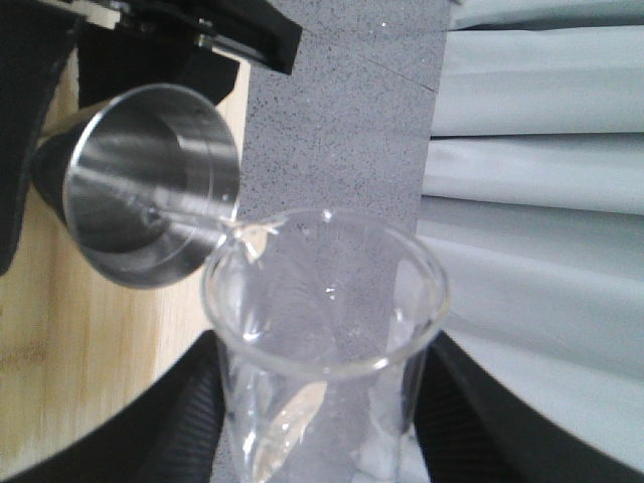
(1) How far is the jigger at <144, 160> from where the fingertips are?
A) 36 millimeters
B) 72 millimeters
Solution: B
